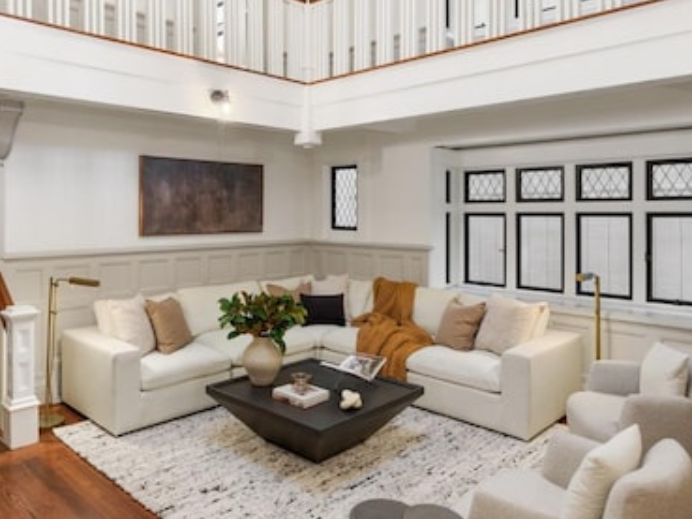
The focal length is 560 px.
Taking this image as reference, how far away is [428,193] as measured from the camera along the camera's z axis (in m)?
5.75

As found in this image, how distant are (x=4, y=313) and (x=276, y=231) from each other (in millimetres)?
3198

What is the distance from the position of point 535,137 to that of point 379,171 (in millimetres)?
1636

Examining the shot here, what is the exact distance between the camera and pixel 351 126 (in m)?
4.97

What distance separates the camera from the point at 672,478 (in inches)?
76.8

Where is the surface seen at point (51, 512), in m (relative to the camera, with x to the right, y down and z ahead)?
(-1.59, 1.35, 2.98)

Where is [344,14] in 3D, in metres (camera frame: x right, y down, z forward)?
(-0.03, -2.20, 4.91)

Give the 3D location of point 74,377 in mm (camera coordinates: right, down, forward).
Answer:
(-2174, 936, 4364)

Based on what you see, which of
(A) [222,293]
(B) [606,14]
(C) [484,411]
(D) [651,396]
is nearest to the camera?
(D) [651,396]

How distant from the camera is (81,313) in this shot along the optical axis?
4.73 meters

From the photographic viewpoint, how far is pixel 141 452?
369 cm

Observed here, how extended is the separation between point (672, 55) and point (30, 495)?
14.6 ft

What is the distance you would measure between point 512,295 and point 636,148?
1.67m

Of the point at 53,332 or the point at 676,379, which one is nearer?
the point at 676,379

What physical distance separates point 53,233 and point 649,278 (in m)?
4.98

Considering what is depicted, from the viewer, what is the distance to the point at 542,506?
2332 millimetres

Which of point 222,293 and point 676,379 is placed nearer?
point 676,379

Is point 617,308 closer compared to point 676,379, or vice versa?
point 676,379

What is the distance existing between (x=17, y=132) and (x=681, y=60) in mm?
4626

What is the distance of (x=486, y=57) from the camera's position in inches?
160

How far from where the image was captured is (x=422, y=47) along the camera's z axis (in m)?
5.85

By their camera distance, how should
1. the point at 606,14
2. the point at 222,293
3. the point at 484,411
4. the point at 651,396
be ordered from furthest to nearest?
the point at 222,293
the point at 484,411
the point at 606,14
the point at 651,396

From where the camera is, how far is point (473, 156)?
19.2ft
